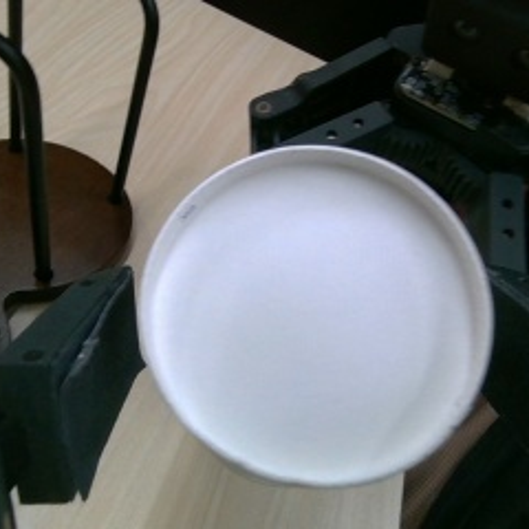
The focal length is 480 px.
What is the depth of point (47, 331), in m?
0.072
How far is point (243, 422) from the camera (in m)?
0.070
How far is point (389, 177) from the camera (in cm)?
7.9
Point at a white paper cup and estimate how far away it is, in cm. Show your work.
Location: (316, 305)
Opposite edges: (139, 316), (490, 316)
Apparent size = 490 - 139 = 351 px
True size ≈ 5.4 cm
Distance from the camera = focal length × true size / apparent size = 480 × 5.4 / 351 = 7.4 cm
